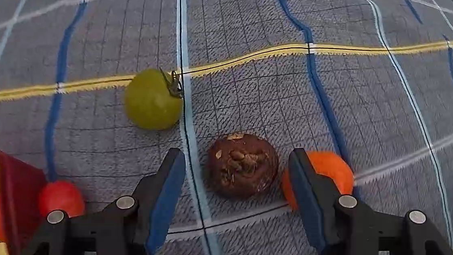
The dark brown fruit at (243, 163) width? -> 0.039 meters.
